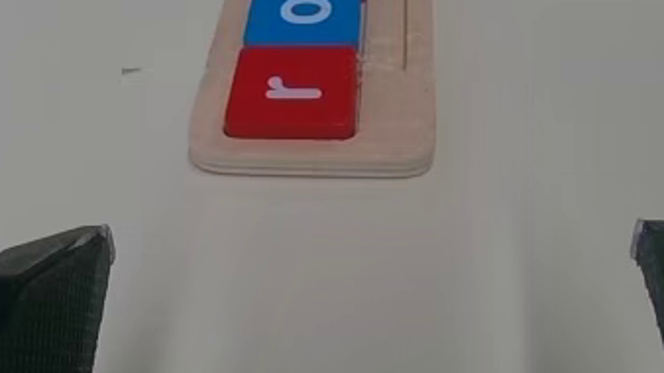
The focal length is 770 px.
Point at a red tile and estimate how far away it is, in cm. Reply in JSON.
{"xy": [291, 91], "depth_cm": 18.8}
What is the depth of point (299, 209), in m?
0.17
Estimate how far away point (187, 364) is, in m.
0.15
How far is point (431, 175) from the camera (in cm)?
17.9
